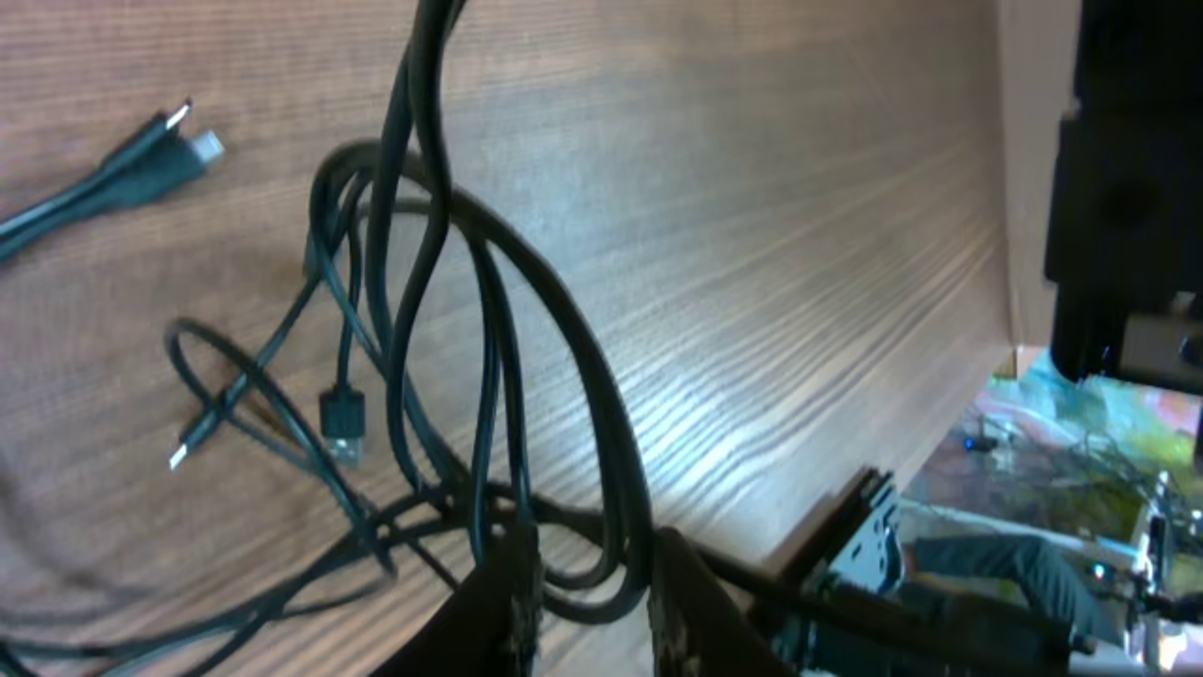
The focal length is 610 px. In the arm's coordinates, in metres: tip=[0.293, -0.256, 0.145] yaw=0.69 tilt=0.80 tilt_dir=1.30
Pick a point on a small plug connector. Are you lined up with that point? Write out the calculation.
Small plug connector: at (341, 403)
Where the gripper would land, going straight down: (311, 421)
Error right in the image ≈ 0.010 m
Error up in the image ≈ 0.006 m
Image right, in the arm's axes = (cos(yaw), sin(yaw)) = (cos(0.69), sin(0.69)) = (0.771, 0.637)
Image up, in the arm's axes = (-sin(yaw), cos(yaw)) = (-0.637, 0.771)
Move = error right × image right + error up × image up = 0.010 × (0.771, 0.637) + 0.006 × (-0.637, 0.771) = (0.004, 0.011) m
Target = tip + move = (0.293, -0.256) + (0.004, 0.011) = (0.297, -0.245) m
Length of the move = √(0.004² + 0.011²) = 0.012 m
Lined up (within 0.02 m)? 0.012 < 0.02, so yes
